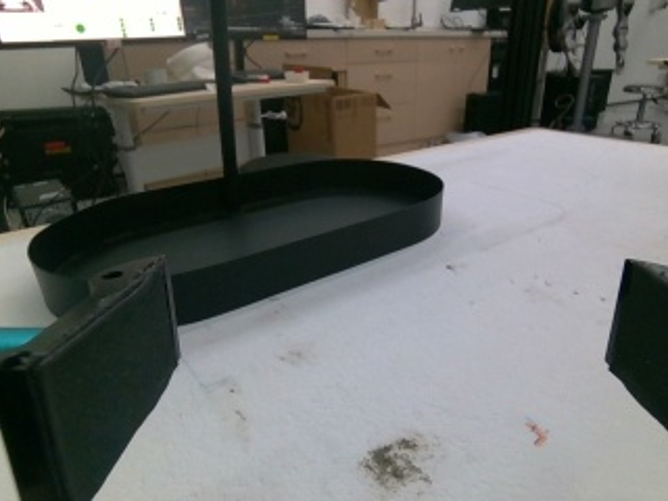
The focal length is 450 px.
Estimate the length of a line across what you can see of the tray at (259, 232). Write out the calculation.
Physical span ≈ 25.7 cm
Opposite edges: (39, 281), (441, 205)
Apparent span = √((441 - 39)² + (281 - 205)²) = 409 px
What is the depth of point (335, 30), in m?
2.658
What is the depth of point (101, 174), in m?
2.531
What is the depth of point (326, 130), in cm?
241.8
